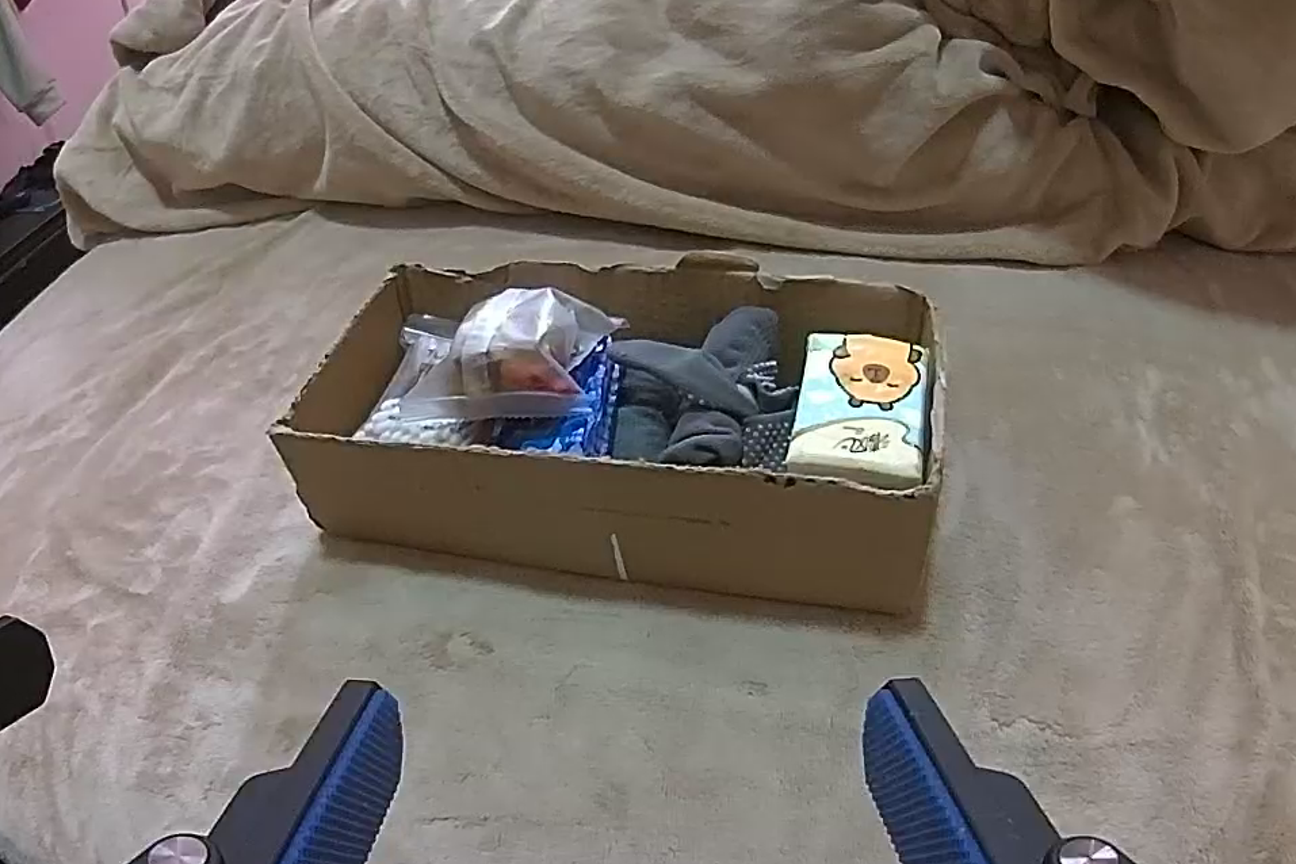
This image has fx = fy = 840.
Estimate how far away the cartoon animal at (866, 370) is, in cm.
31.1
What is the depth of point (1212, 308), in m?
0.415
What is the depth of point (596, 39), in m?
0.477
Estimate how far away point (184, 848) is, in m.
0.075
